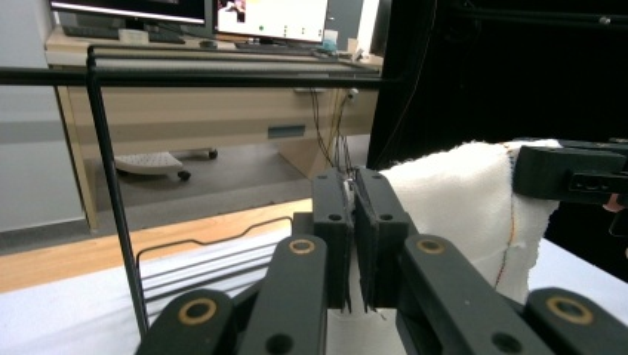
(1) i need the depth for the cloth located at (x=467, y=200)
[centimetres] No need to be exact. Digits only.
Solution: 16
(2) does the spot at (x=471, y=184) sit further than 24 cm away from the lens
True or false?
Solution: false
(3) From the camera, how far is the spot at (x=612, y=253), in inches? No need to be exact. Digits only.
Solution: 43
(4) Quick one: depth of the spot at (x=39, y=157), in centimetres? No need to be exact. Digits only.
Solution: 112
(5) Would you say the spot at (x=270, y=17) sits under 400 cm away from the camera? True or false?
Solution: true
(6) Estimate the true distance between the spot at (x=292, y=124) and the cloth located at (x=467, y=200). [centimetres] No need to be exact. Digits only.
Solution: 154
